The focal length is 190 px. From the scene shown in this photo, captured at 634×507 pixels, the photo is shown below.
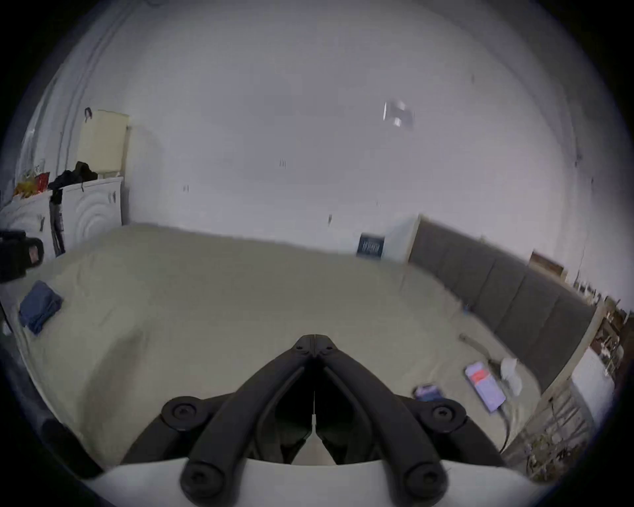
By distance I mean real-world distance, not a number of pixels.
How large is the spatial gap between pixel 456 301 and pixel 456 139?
1227mm

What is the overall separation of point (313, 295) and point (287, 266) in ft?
0.754

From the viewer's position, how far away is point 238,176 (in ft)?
3.335

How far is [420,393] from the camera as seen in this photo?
0.292 meters

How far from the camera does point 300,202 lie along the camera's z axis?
1.101 m

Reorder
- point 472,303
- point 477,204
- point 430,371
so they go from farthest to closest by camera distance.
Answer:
point 477,204
point 472,303
point 430,371

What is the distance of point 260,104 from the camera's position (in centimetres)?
87.0

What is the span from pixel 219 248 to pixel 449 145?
65.79 inches

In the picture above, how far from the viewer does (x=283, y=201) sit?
3.575 ft

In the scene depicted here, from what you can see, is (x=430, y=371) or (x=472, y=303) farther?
(x=472, y=303)

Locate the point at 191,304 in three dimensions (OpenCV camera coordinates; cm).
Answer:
(-34.7, 13.9, 43.1)

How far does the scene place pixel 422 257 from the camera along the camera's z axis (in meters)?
1.020

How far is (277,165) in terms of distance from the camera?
1018 millimetres

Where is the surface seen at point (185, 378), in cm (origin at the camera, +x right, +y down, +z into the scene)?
(-24.5, 23.1, 24.1)

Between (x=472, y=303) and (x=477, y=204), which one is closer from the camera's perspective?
(x=472, y=303)

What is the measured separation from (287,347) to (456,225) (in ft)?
4.970

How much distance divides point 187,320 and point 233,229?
83.5 centimetres

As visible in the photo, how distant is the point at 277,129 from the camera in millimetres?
942

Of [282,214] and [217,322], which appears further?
[282,214]

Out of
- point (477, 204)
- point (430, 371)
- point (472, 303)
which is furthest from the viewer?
point (477, 204)

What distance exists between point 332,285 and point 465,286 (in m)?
0.596

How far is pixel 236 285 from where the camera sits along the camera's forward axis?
578mm

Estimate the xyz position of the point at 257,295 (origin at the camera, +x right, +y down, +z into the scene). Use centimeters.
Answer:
(-18.5, 12.8, 55.5)
